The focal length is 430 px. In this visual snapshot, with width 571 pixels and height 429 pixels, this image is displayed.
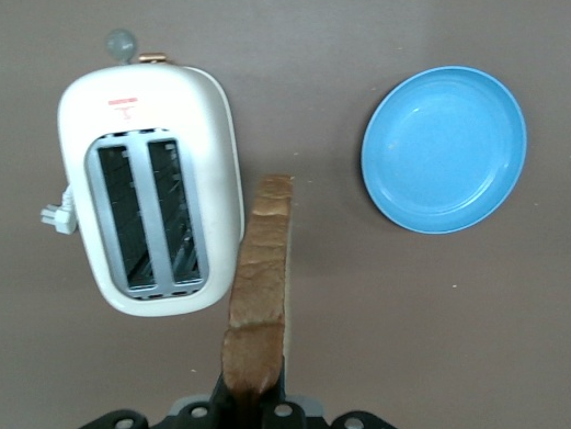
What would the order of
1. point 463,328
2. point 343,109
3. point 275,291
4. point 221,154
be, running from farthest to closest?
point 463,328 > point 343,109 > point 221,154 > point 275,291

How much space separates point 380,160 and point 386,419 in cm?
39.5

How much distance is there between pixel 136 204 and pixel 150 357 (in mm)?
281

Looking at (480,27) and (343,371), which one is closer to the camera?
(480,27)

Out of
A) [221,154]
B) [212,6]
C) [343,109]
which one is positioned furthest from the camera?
[343,109]

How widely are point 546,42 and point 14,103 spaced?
62.1 centimetres

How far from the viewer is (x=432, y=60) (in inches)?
19.54

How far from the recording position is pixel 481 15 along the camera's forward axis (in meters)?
0.486

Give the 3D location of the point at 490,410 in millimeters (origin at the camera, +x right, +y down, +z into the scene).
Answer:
(312, 299, 644)

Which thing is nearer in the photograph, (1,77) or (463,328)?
(1,77)

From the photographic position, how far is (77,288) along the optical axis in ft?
1.794

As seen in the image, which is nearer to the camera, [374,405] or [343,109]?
[343,109]

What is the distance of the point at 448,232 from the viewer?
53.2 cm

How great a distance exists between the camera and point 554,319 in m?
0.606

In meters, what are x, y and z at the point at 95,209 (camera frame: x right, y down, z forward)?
(-0.162, -0.005, 0.359)

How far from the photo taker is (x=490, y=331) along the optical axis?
1.985 feet

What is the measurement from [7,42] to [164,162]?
0.857ft

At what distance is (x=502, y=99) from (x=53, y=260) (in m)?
0.582

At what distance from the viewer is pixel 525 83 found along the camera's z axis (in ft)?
1.678

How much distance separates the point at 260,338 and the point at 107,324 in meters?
0.500

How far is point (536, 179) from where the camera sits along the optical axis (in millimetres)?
546

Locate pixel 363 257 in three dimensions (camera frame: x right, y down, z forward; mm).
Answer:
(102, 56, 560)

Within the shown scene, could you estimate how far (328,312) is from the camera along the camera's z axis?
579 mm
